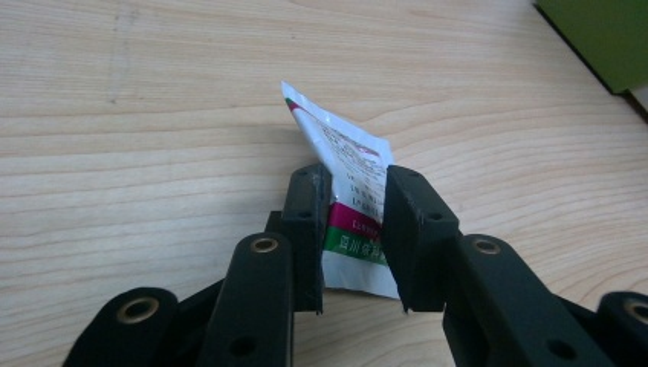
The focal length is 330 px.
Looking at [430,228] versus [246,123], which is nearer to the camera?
[430,228]

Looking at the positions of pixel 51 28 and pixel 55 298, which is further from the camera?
pixel 51 28

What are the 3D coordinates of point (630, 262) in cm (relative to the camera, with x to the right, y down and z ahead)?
(15.1, 3.9, 16.2)

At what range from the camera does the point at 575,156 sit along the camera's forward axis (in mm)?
196

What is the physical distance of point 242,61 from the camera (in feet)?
0.602

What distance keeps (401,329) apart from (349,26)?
0.615 ft

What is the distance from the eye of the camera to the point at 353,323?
0.400ft

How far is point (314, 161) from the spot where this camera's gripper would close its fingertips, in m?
0.049

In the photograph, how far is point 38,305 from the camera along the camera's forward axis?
106 millimetres

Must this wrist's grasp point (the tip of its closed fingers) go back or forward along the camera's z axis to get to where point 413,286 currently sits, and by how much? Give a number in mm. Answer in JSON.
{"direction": "back", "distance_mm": 33}

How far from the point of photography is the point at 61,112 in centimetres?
14.5

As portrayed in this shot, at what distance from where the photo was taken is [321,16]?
221mm

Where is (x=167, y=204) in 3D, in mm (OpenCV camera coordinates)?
(-62, 8, 132)

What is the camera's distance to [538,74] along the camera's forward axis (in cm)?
23.7

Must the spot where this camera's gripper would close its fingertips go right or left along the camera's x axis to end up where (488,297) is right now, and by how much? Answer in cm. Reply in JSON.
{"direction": "right", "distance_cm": 1.9}

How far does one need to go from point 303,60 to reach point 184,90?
7.0 cm

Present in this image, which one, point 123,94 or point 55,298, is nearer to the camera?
point 55,298

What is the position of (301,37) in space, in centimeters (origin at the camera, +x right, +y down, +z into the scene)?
(-1.4, -9.1, 20.5)

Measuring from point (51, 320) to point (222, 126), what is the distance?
9.6 cm

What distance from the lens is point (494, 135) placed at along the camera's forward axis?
0.629ft

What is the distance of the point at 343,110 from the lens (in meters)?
0.178

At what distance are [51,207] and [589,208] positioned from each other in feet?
0.817

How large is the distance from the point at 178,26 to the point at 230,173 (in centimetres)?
10.5

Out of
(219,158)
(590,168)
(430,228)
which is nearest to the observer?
(430,228)

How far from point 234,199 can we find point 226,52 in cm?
9.4

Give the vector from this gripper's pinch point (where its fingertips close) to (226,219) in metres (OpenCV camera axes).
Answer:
(-0.049, 0.007, 0.020)

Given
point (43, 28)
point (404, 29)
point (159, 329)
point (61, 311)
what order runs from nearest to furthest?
point (159, 329) → point (61, 311) → point (43, 28) → point (404, 29)
